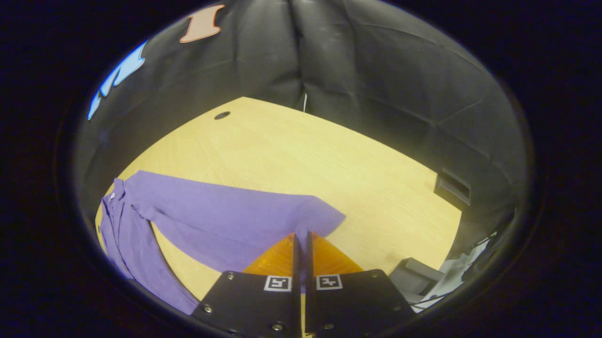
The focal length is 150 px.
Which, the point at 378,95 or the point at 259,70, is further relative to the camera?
the point at 259,70

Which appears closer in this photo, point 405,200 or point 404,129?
point 405,200

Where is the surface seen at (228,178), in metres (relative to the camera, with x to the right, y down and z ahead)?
(-0.116, 0.011, 0.219)

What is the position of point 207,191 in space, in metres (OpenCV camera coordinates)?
(-0.146, 0.033, 0.200)

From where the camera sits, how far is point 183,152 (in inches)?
11.15

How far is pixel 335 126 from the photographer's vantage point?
29.9cm

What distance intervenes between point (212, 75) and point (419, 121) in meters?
0.727

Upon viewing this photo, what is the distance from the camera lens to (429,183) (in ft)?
0.621

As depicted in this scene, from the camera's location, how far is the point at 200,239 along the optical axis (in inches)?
5.70

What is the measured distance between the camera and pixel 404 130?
0.386 meters

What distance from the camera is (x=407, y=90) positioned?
11.47 inches

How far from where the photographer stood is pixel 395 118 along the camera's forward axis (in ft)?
1.257

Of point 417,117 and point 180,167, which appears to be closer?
point 180,167

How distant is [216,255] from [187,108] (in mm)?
565

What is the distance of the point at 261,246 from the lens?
0.146m

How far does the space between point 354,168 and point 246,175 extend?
0.166 meters

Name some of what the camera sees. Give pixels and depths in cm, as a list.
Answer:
- wooden bench [305,155]: 24.4 cm

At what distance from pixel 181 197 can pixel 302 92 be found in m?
0.620
